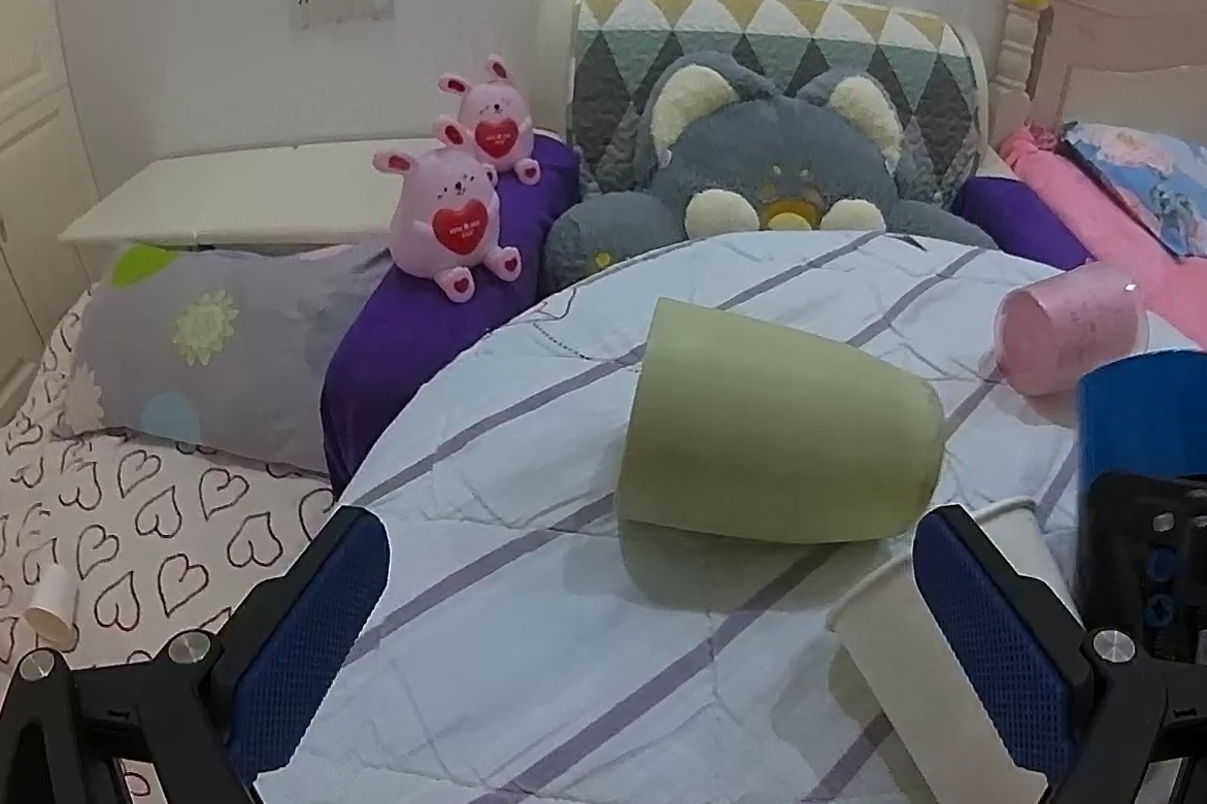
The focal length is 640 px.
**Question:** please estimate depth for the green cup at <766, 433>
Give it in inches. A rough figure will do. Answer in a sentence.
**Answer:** The camera is separated from the green cup at <766, 433> by 7 inches.

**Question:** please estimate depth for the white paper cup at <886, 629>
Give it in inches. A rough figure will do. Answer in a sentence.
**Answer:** The camera is separated from the white paper cup at <886, 629> by 6 inches.

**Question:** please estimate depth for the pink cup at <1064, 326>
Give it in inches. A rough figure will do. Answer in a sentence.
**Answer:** The camera is separated from the pink cup at <1064, 326> by 10 inches.

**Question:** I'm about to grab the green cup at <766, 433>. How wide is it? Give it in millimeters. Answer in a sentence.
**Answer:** Edge to edge, the green cup at <766, 433> spans 70 millimeters.

